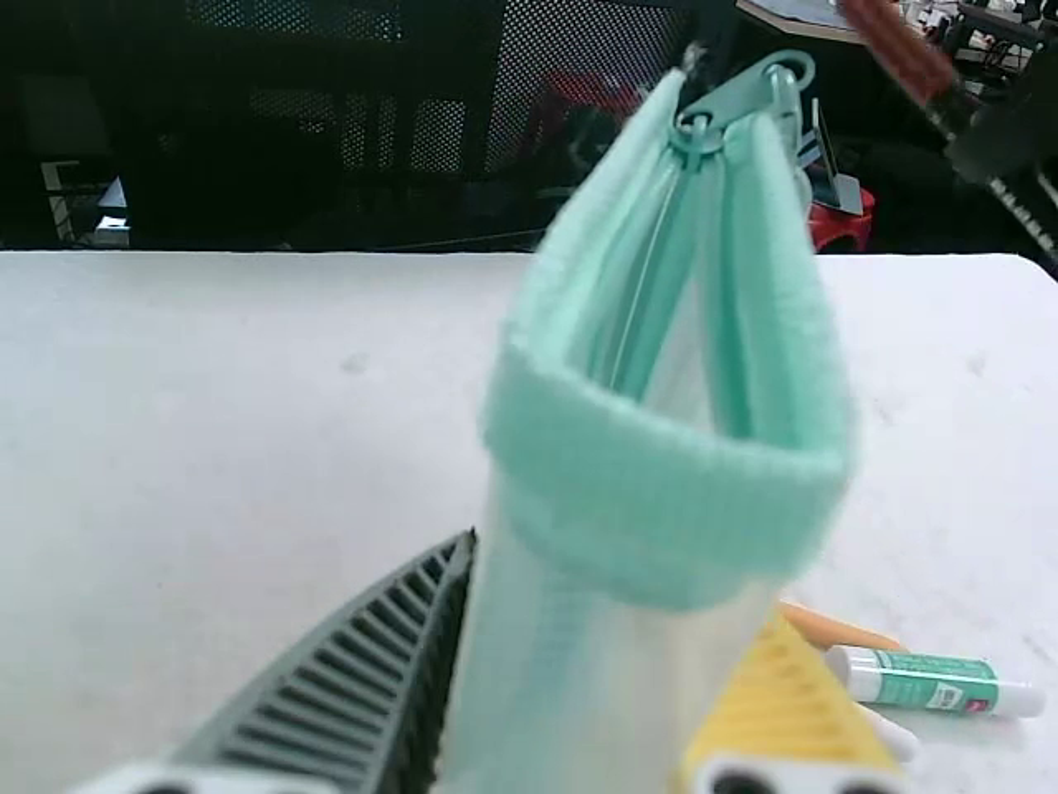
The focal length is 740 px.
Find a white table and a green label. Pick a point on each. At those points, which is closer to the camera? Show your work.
White table: at (200, 430), depth ≈ 36.2 cm
Green label: at (934, 682), depth ≈ 29.0 cm
Depths: 29.0 < 36.2
Closer to the camera: green label
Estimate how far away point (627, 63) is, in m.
0.638
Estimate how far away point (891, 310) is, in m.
0.552
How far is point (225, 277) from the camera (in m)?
0.467
